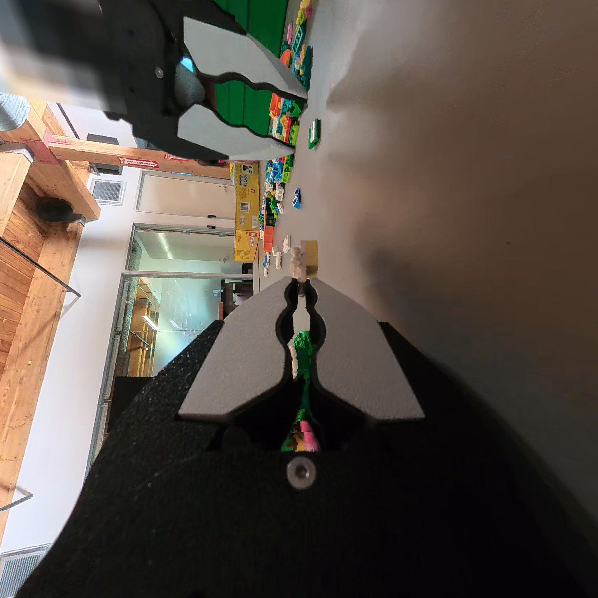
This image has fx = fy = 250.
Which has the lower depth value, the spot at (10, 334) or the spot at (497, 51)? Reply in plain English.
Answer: The closer one is the spot at (497, 51).
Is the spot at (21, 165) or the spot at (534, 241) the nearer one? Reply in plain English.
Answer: Going with the spot at (534, 241).
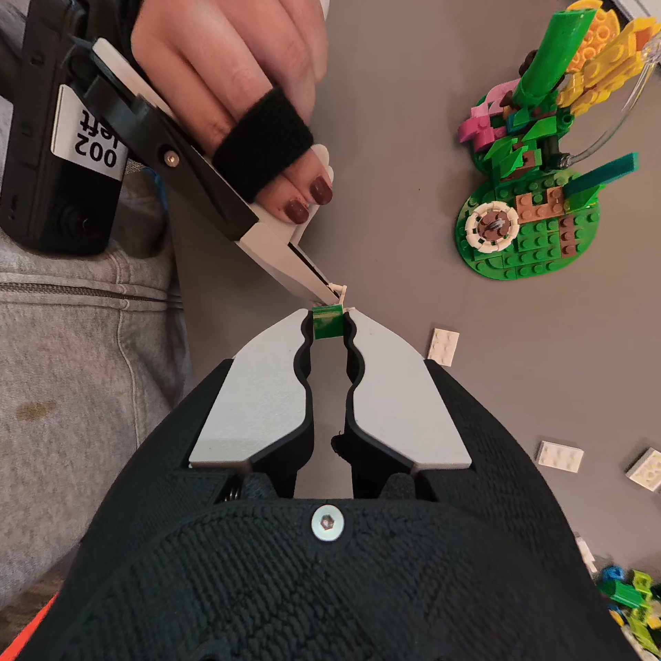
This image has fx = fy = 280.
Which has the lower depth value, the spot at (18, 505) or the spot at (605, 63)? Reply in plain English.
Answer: The closer one is the spot at (605, 63).
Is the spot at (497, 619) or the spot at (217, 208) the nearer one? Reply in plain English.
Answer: Going with the spot at (497, 619).
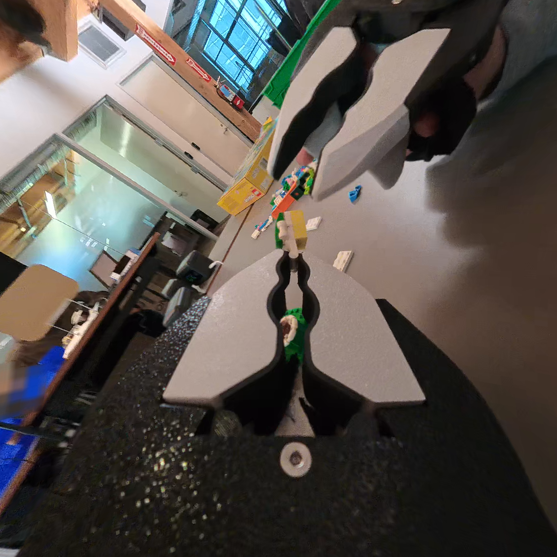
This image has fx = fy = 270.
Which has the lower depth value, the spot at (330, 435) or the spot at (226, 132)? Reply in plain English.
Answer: The closer one is the spot at (330, 435).
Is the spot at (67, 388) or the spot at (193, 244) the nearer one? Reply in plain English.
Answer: Going with the spot at (67, 388).
